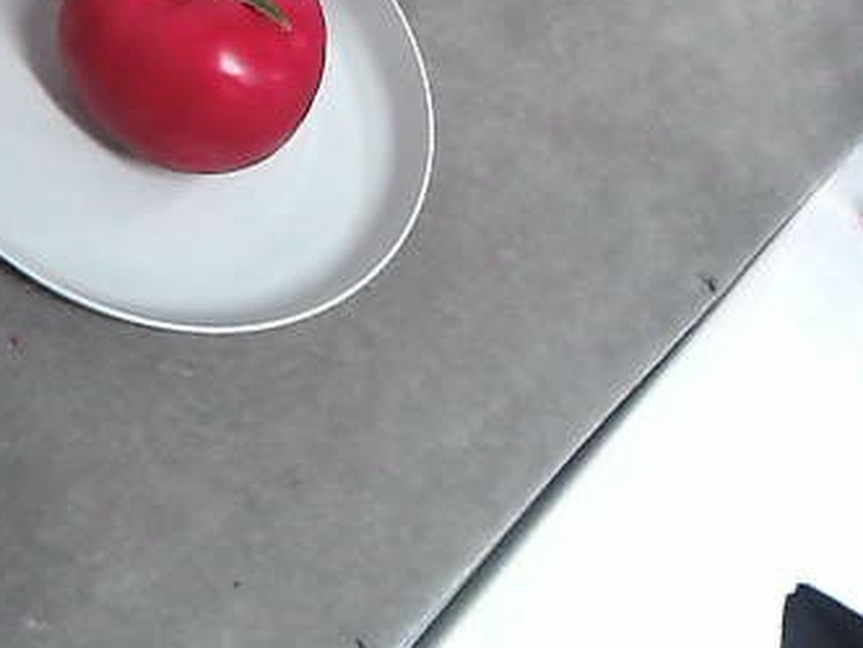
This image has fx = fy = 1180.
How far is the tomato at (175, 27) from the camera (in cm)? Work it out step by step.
Physical size: about 7.6 cm
Edges: (61, 27), (323, 27)
Size in pixels = 323 - 61 = 262 px
Distance from the camera = focal length * physical size / size in pixels = 1180 * 7.6 / 262 = 34.2 cm
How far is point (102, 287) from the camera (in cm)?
35.9
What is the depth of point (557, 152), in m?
0.472
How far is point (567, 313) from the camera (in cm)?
44.5
